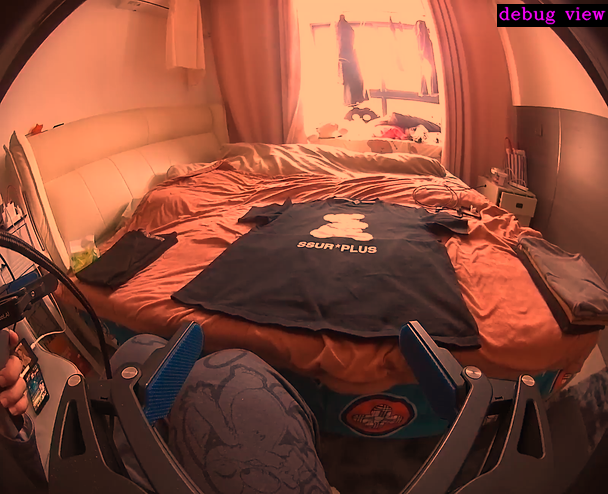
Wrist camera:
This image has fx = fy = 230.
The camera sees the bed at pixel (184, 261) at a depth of 573 mm.
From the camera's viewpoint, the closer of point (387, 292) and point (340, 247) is point (387, 292).
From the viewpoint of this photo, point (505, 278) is 384 mm away.
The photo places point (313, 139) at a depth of 1780 mm.
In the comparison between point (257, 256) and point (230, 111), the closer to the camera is point (257, 256).
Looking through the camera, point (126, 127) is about 909 mm away.
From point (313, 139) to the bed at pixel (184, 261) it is 1577 mm.
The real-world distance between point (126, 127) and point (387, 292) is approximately 1420 mm.
